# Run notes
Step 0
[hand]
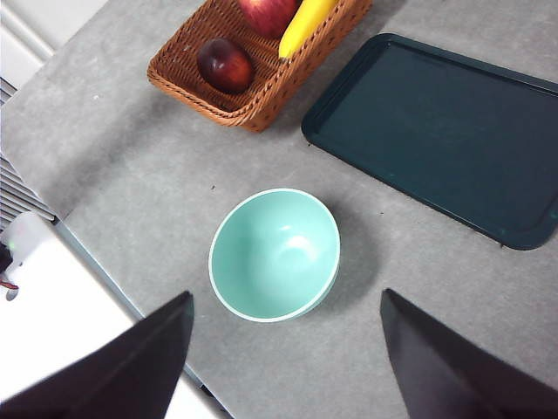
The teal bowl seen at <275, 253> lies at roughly 15.3 inches from the camera.
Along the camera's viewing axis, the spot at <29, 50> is 51.6 inches out.
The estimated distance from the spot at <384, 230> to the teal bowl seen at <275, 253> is 4.3 inches.
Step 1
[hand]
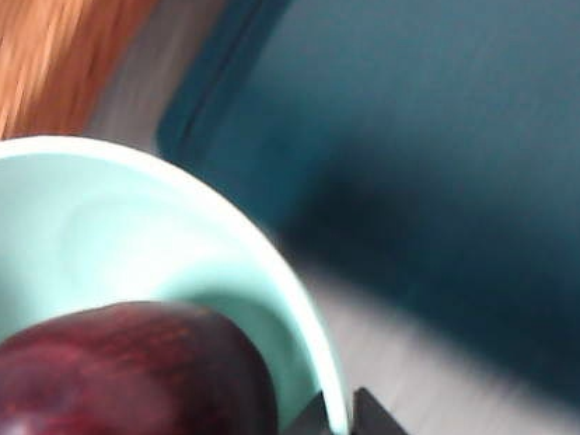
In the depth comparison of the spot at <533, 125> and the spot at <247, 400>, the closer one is the spot at <247, 400>.
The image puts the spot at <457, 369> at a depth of 8.3 inches.
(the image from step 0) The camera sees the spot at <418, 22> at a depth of 18.3 inches.
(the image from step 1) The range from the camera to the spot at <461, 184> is 8.9 inches.
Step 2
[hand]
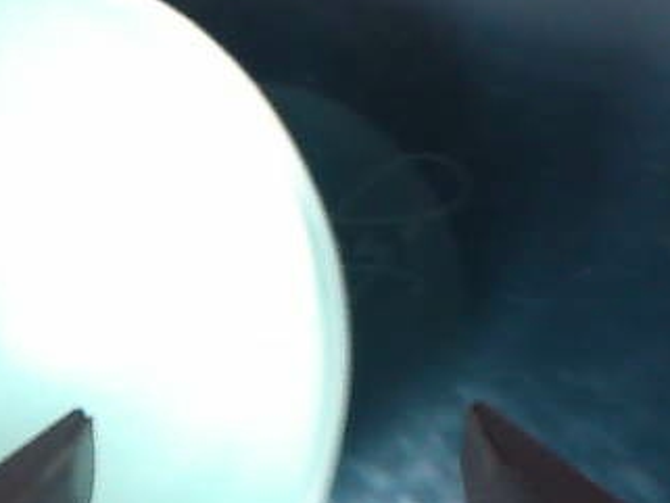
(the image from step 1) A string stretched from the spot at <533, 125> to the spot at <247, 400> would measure 5.9 inches.
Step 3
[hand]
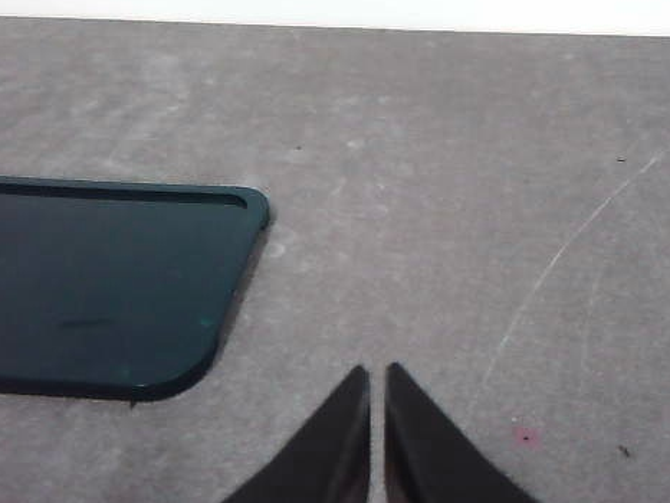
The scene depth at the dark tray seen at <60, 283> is 13.2 inches.
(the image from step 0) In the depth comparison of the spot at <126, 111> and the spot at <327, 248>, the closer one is the spot at <327, 248>.
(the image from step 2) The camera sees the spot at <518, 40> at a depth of 7.0 inches.
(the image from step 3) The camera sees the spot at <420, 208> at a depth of 15.4 inches.
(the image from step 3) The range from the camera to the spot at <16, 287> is 13.1 inches.
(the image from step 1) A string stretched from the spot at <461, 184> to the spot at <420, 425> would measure 3.4 inches.
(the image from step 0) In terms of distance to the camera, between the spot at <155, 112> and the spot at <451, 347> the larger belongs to the spot at <155, 112>.
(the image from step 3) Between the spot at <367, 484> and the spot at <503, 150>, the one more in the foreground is the spot at <367, 484>.
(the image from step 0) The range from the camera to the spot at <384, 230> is 14.5 inches.
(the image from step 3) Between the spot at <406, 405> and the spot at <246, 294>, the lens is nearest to the spot at <406, 405>.
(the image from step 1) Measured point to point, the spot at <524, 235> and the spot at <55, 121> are 7.6 inches apart.
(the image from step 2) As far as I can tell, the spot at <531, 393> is 6.9 inches from the camera.
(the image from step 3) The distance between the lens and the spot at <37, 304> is 12.6 inches.
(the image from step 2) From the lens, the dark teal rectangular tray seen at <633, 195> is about 6.8 inches away.
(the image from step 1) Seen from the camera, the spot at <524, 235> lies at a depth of 8.4 inches.
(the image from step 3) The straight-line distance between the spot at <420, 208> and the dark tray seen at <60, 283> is 7.9 inches.
